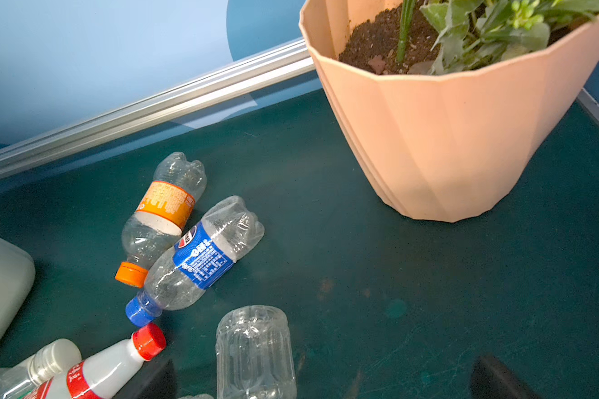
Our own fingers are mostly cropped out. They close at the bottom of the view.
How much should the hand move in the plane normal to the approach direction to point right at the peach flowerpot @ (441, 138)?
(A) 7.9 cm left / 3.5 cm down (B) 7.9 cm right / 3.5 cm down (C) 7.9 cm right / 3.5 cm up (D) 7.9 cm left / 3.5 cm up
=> C
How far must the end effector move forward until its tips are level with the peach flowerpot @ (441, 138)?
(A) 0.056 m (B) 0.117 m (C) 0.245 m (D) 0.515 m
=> B
